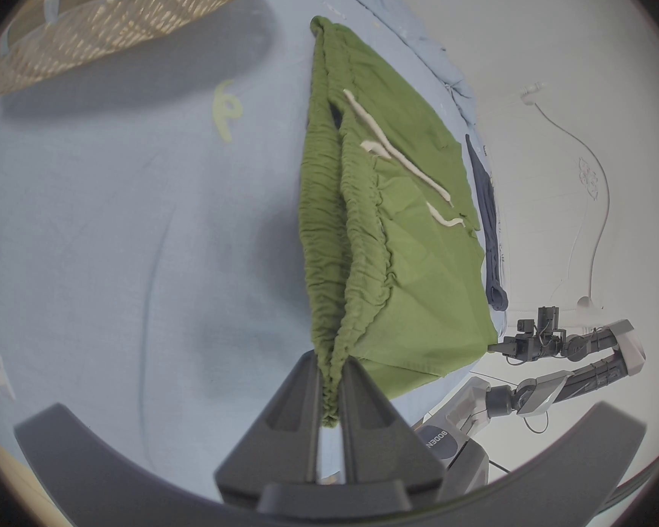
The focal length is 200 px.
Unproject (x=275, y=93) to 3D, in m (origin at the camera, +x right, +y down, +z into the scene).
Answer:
(-0.042, -0.131, 0.117)

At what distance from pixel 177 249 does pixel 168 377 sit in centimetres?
6.7

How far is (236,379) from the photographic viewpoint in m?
0.10

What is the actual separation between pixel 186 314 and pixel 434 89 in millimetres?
740

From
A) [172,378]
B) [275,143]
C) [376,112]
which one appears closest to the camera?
[172,378]

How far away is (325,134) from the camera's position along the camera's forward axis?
119 millimetres

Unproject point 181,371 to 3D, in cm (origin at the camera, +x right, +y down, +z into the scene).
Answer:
(-7.7, 5.7, 8.0)

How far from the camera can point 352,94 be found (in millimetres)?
134

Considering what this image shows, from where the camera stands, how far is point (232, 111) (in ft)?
0.33

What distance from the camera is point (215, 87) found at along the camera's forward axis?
90mm

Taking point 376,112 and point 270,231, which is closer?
point 270,231

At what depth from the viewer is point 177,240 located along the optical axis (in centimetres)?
8.4

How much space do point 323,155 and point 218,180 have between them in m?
0.07

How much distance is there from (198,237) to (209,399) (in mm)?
90

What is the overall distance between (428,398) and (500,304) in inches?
16.28

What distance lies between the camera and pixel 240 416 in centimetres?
9.5

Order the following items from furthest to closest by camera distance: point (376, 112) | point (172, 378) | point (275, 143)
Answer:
point (376, 112) → point (275, 143) → point (172, 378)

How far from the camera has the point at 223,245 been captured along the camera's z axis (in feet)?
0.32

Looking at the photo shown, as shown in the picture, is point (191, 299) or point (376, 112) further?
point (376, 112)

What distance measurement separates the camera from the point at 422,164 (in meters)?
0.21

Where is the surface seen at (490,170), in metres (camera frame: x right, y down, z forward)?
(0.905, -0.513, 0.832)

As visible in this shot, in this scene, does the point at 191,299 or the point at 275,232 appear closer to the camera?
the point at 191,299

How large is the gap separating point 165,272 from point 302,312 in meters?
0.08
